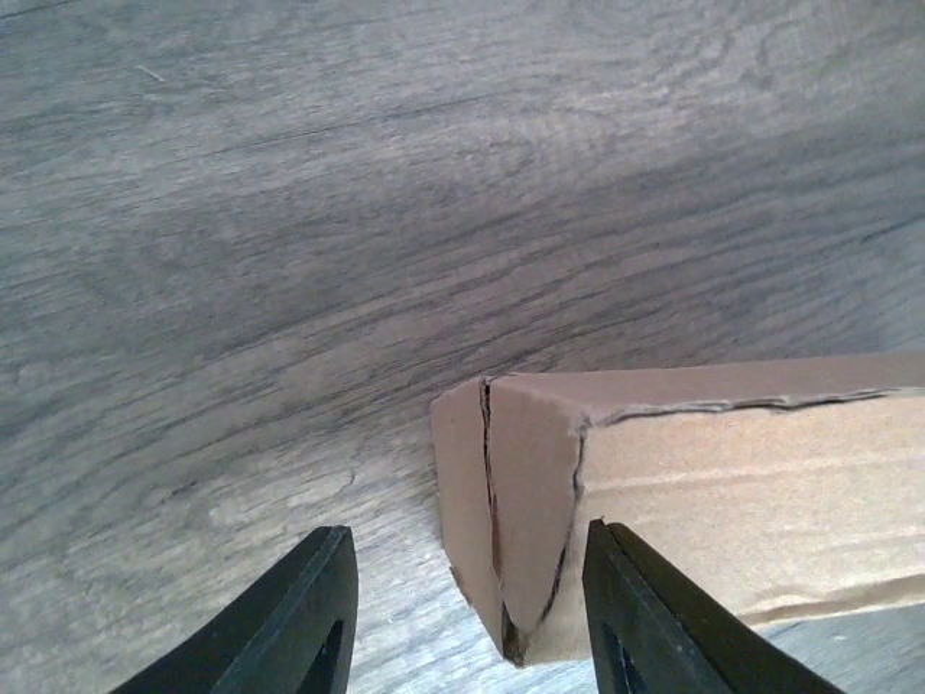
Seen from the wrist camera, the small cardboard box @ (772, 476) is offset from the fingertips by 0.058m to the right.
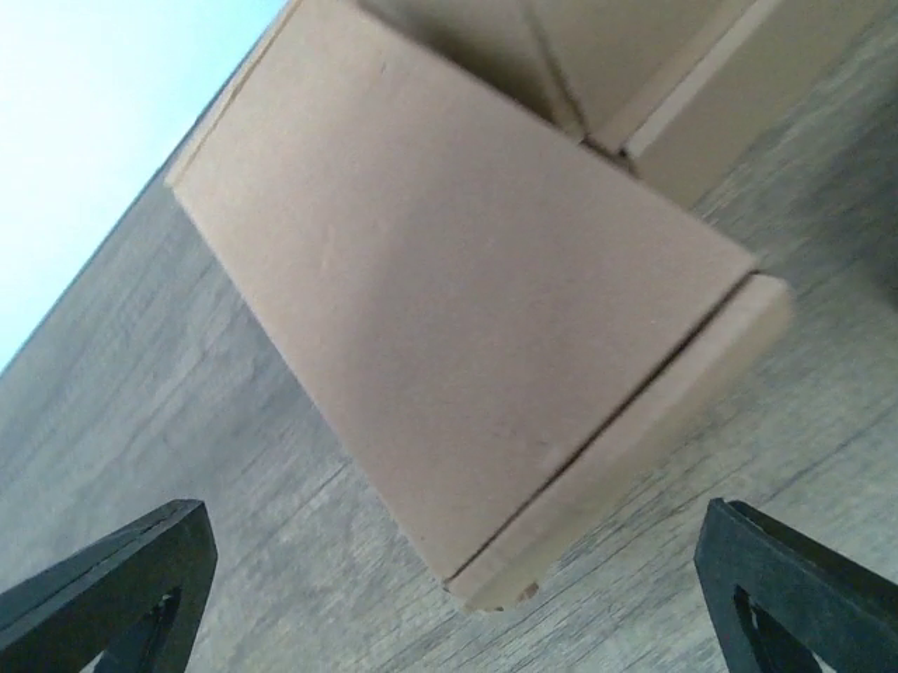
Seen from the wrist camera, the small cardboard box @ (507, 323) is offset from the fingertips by 0.011m to the right.
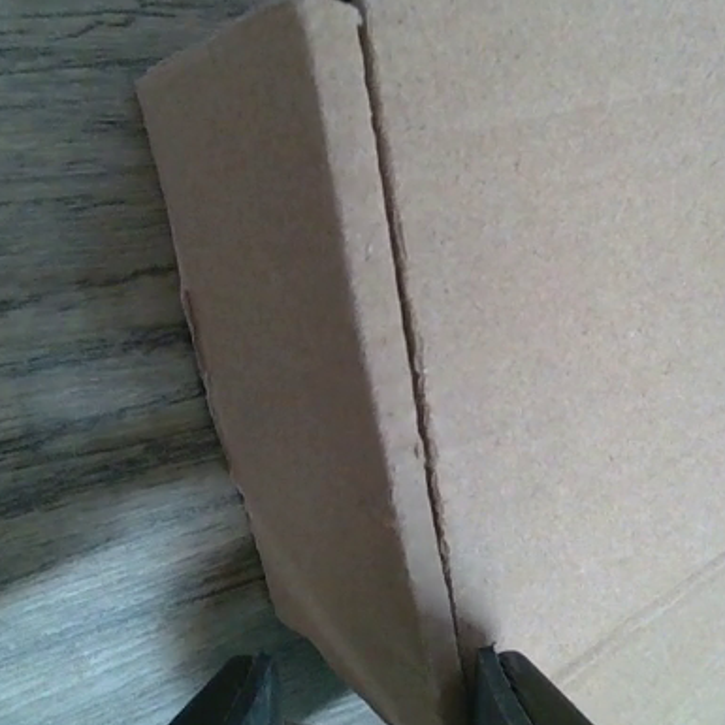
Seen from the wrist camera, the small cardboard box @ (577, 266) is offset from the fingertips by 0.023m to the right.
